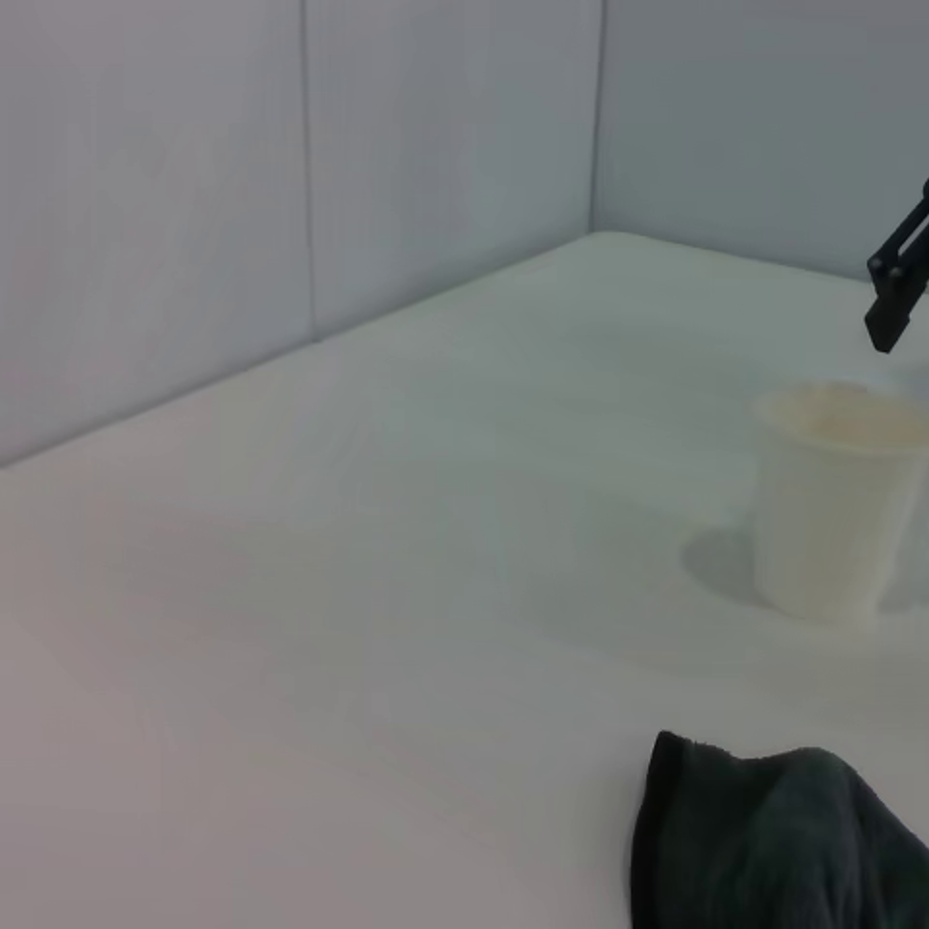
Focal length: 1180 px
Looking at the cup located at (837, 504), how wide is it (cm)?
about 6.0 centimetres
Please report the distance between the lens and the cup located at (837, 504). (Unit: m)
about 0.444 metres
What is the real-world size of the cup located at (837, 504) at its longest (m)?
about 0.099 metres
